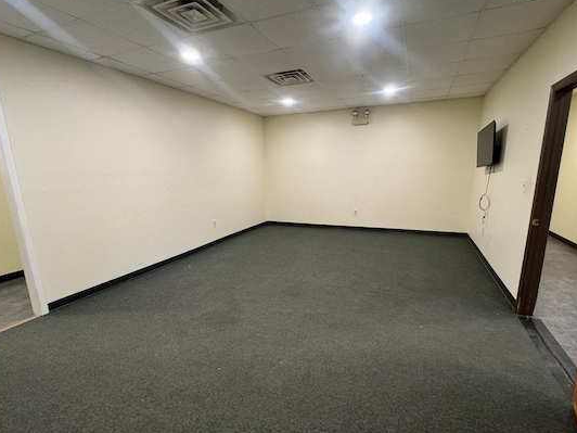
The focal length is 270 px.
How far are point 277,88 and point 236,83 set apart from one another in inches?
24.6

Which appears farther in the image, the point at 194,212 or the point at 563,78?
the point at 194,212

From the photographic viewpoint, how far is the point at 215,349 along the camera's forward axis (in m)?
2.22

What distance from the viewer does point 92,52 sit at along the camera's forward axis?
118 inches

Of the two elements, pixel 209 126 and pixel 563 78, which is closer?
pixel 563 78

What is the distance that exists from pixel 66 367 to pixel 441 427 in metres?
2.61

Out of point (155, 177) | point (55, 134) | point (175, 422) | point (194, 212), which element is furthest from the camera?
point (194, 212)

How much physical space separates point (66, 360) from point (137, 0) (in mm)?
2731

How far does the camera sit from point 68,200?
10.2 feet

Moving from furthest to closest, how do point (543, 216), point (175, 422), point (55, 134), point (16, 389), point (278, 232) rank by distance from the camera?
point (278, 232), point (55, 134), point (543, 216), point (16, 389), point (175, 422)

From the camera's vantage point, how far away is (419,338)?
2251 millimetres

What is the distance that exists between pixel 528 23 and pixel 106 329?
15.2ft

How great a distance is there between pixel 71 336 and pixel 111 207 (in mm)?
1562

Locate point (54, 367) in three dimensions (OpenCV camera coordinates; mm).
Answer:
(-1747, 1142, 2117)

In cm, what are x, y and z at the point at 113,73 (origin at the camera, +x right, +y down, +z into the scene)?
(-208, -171, 350)

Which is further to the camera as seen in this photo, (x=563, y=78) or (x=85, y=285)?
(x=85, y=285)

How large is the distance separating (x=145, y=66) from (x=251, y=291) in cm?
292

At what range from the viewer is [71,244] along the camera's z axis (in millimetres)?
3120

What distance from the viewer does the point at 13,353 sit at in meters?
2.31

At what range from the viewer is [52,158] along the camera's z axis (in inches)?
117

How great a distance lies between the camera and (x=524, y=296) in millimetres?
2477

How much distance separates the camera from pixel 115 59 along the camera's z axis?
317cm

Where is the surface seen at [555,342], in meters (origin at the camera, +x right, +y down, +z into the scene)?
(2.21, 1.04, 2.10)
